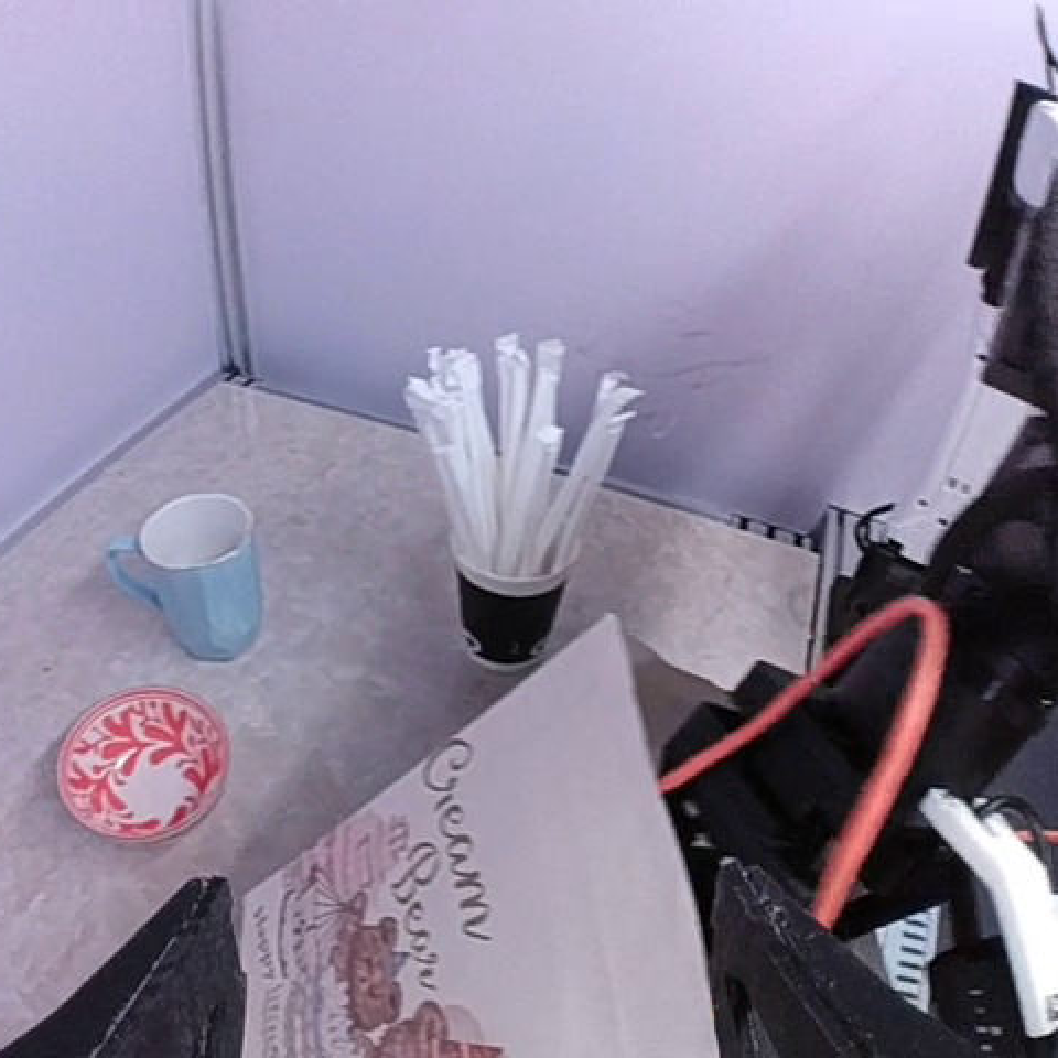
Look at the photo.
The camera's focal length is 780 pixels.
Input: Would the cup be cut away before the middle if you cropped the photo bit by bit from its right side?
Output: no
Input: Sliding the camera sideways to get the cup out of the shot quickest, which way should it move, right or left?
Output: right
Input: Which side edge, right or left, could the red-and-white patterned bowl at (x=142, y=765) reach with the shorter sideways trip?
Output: left
